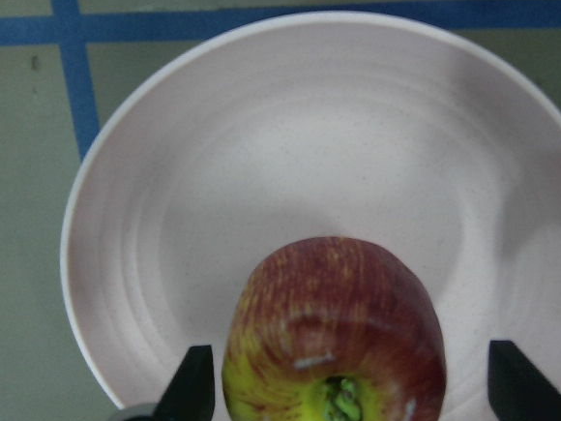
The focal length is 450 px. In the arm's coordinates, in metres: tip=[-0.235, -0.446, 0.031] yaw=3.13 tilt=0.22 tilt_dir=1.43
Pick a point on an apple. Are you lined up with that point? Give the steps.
Apple: pixel (336, 337)
Where the gripper would land: (343, 307)
Offset right in the image ≈ -0.004 m
Offset up in the image ≈ 0.033 m (measured in the arm's xy plane; from this camera angle, the point appears below the landing spot)
Image right, in the arm's axes = (cos(yaw), sin(yaw)) = (cos(3.13), sin(3.13)) = (-1.000, 0.012)
Image up, in the arm's axes = (-sin(yaw), cos(yaw)) = (-0.012, -1.000)
Move = offset right * image right + offset up * image up = -0.004 * (-1.000, 0.012) + 0.033 * (-0.012, -1.000) = (0.004, -0.033) m
Target = tip + move = (-0.235, -0.446) + (0.004, -0.033) = (-0.231, -0.479) m
Distance to move = sqrt(0.004^2 + (-0.033)^2) = 0.033 m
Lined up (within 0.02 m)? 0.033 >= 0.02, so no
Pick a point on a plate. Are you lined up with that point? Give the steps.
Plate: pixel (374, 128)
Where the gripper would land: (343, 307)
Offset right in the image ≈ 0.011 m
Offset up in the image ≈ 0.076 m
Image right, in the arm's axes = (cos(yaw), sin(yaw)) = (cos(3.13), sin(3.13)) = (-1.000, 0.012)
Image up, in the arm's axes = (-sin(yaw), cos(yaw)) = (-0.012, -1.000)
Move = offset right * image right + offset up * image up = 0.011 * (-1.000, 0.012) + 0.076 * (-0.012, -1.000) = (-0.012, -0.076) m
Target = tip + move = (-0.235, -0.446) + (-0.012, -0.076) = (-0.247, -0.522) m
Distance to move = sqrt((-0.012)^2 + (-0.076)^2) = 0.077 m
Lined up (within 0.02 m)? 0.077 >= 0.02, so no
